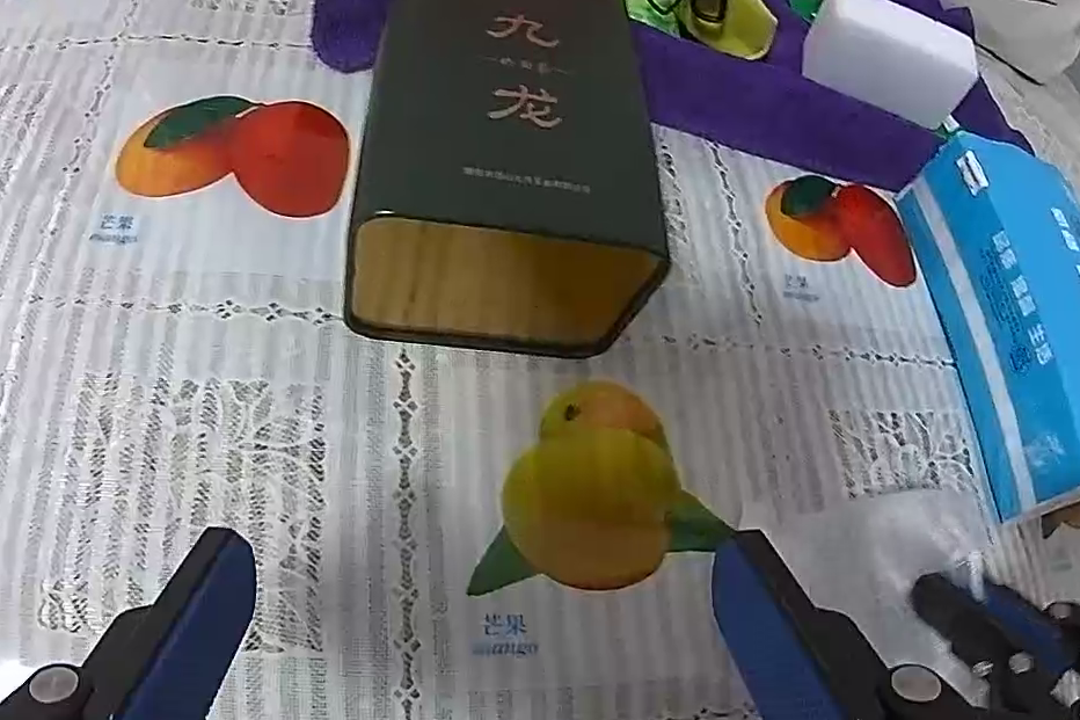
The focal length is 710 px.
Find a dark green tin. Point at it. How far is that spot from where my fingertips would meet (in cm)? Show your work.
Where the fingertips would meet: at (483, 536), depth ≈ 13.1 cm
Dark green tin: at (508, 150), depth ≈ 17.0 cm
Ahead = object depth - fingertip depth = 17.0 - 13.1 = 3.9 cm
Right of the fingertips ≈ 0.6 cm
Down from the fingertips ≈ -8.4 cm
Straight-line distance = sqrt(ahead^2 + right^2 + down^2) = sqrt(3.9^2 + 0.6^2 + (-8.4)^2) = 9.3 cm
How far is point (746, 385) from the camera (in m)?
0.230
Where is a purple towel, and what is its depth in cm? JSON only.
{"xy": [727, 78], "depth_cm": 25.4}
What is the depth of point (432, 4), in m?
0.192
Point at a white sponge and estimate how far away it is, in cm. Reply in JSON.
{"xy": [890, 50], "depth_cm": 27.2}
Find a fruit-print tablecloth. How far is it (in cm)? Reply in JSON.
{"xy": [89, 357], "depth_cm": 18.9}
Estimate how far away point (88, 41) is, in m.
0.242
